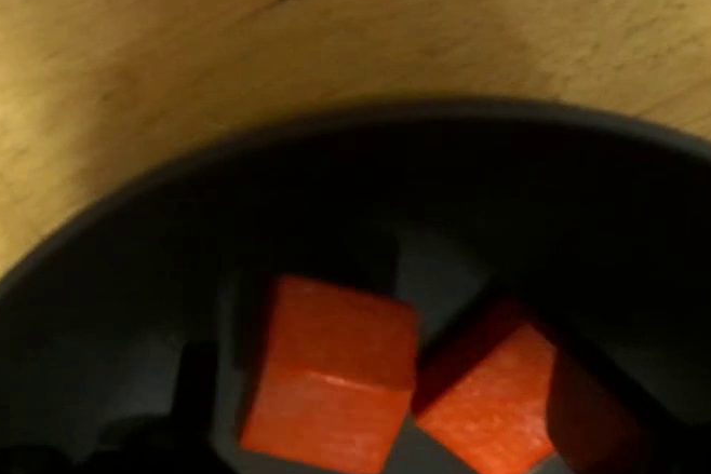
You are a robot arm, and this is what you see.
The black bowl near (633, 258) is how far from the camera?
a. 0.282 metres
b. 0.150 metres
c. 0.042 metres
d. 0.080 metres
b.
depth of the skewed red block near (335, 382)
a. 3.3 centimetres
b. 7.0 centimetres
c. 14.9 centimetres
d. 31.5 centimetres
c.
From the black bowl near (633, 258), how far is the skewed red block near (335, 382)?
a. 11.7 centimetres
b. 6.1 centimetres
b.
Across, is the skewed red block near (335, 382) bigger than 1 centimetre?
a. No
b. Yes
b.
